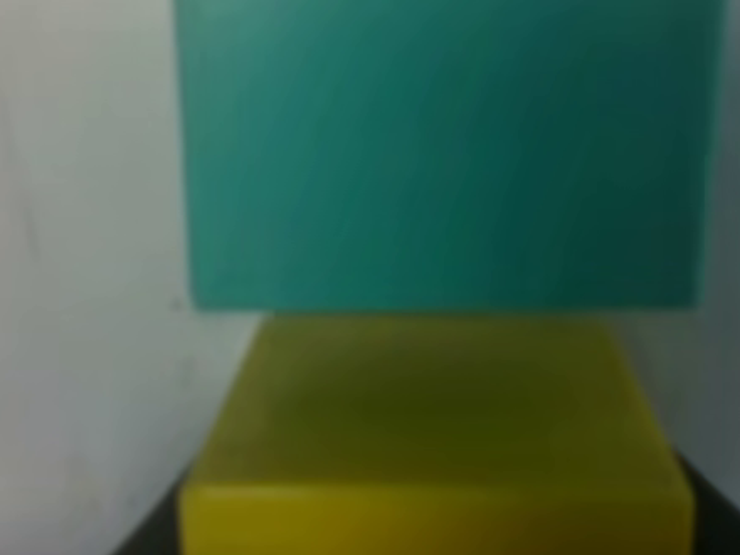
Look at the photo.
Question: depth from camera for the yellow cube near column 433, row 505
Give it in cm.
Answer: ~9.2 cm

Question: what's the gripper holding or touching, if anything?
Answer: can't tell, no clear gripper fingers in view

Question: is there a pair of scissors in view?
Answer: no, there isn't

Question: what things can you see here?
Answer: a teal block-like shape and a yellow block in front of a pale grey surface.

